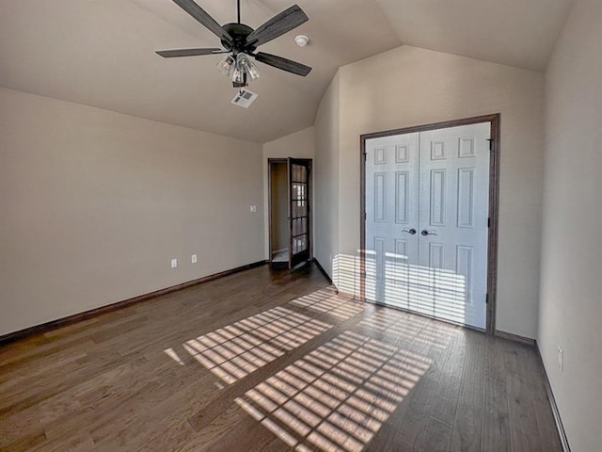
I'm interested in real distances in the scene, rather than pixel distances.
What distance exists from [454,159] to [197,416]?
3121 millimetres

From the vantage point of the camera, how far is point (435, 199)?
9.87 ft

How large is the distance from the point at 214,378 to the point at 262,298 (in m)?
1.71

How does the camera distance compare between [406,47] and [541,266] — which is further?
[406,47]

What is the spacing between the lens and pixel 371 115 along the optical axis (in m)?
3.42

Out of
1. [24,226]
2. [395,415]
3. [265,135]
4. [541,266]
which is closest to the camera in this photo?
[395,415]

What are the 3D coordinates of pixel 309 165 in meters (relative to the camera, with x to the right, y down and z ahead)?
(0.19, -1.28, 5.91)

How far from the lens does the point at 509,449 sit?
1.52m

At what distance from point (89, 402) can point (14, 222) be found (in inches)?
79.8

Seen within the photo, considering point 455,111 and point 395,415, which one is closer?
point 395,415

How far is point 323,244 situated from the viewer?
5152mm

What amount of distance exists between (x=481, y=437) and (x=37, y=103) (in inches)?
182

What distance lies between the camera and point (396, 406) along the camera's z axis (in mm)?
1862

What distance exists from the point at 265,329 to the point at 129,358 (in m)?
1.25

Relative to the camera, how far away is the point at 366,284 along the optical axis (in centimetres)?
362

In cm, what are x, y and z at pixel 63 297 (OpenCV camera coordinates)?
(-264, 79, 312)

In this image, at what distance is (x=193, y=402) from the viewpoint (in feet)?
6.33

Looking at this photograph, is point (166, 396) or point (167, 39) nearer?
point (166, 396)

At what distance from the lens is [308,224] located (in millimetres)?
6043

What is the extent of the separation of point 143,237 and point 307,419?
3.19 m

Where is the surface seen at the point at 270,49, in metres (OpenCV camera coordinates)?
(-0.34, -1.94, 3.09)

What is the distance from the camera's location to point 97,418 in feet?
5.90

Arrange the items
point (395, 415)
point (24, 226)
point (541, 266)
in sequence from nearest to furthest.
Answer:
point (395, 415), point (541, 266), point (24, 226)
